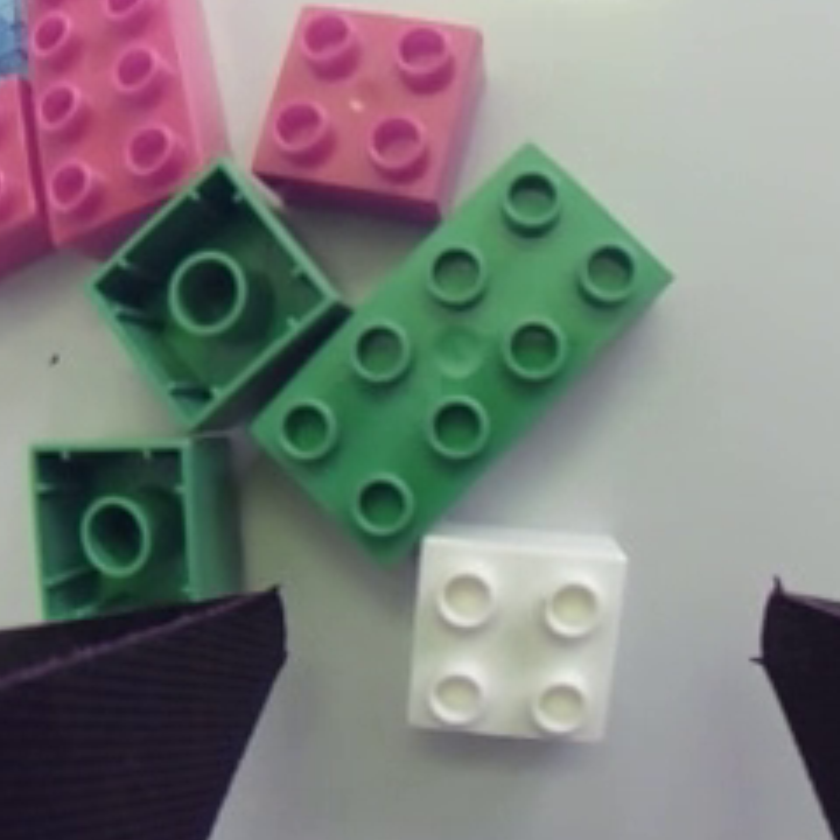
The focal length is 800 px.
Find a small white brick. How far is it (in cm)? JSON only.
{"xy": [523, 638], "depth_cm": 11.8}
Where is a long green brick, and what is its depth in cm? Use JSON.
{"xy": [467, 351], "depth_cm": 11.7}
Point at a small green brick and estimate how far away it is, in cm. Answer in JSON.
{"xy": [134, 523], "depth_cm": 12.2}
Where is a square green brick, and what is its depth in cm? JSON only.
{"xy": [211, 292], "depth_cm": 12.1}
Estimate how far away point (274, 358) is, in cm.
11.5
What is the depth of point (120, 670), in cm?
7.1
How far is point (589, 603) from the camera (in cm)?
11.7
